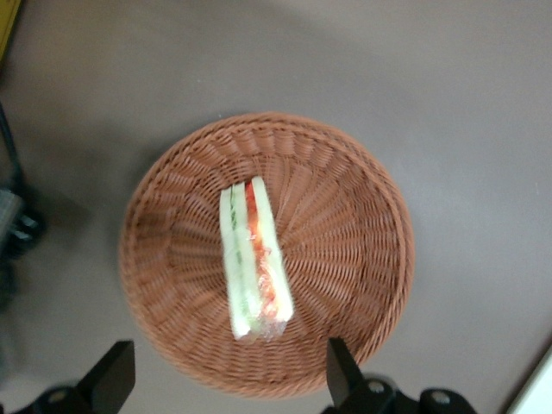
Q1. What's the actual width across the sandwich at column 254, row 258 in millimeters? No need to be exact.
A1. 50 millimeters

Q2. Between the basket at column 363, row 216 and the sandwich at column 254, row 258, what's closest to the camera?
A2. The sandwich

